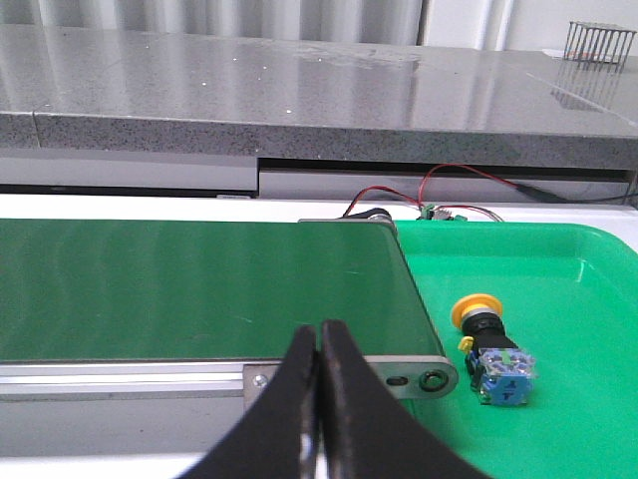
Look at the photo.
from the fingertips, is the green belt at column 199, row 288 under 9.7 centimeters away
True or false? False.
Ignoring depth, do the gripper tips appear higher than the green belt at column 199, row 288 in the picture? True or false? False.
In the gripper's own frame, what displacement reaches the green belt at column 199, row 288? 7.2 centimeters left / 6.5 centimeters down / 16.4 centimeters forward.
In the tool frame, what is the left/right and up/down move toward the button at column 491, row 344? 11.0 centimeters right / 10.9 centimeters down.
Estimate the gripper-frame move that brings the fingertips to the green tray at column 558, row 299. 19.4 centimeters right / 12.3 centimeters down / 25.1 centimeters forward.
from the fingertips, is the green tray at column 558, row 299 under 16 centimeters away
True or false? False.
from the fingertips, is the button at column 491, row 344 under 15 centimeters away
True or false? False.
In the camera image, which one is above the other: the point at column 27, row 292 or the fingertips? The point at column 27, row 292.
